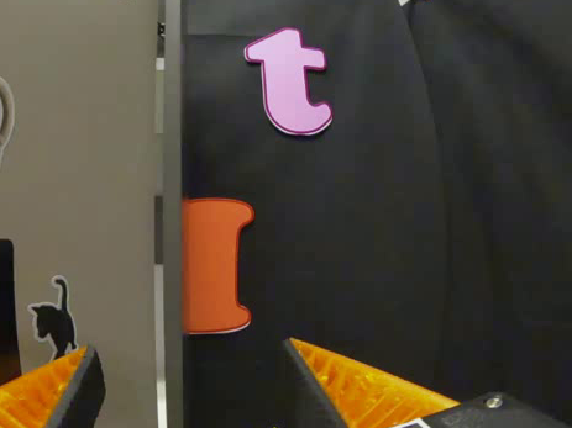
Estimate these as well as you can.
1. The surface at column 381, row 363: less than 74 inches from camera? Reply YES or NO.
YES
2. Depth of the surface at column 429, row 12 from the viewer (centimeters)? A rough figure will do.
93 centimeters
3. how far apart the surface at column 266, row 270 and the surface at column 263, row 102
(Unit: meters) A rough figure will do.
0.39 meters
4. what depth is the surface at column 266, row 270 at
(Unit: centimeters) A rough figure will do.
76 centimeters
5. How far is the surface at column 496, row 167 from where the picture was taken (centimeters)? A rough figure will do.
75 centimeters
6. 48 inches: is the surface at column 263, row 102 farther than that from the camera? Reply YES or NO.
NO
